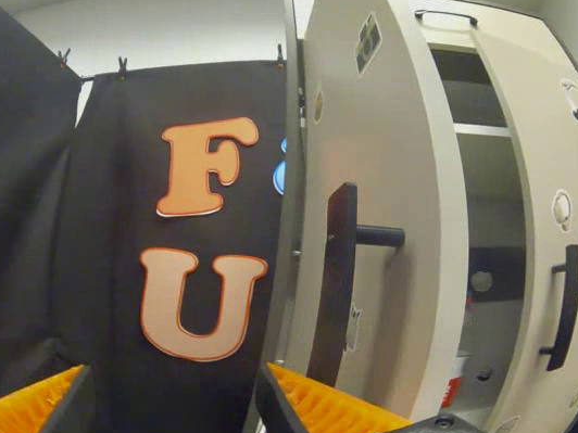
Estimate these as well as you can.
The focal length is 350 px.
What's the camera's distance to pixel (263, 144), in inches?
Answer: Approximately 35.9 inches
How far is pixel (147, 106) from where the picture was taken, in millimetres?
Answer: Approximately 982 millimetres
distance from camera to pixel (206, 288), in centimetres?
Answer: Approximately 79.7 centimetres
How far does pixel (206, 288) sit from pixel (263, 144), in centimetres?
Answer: Approximately 44.6 centimetres
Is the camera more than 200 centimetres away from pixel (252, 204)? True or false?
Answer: False
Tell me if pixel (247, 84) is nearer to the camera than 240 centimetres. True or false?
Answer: True
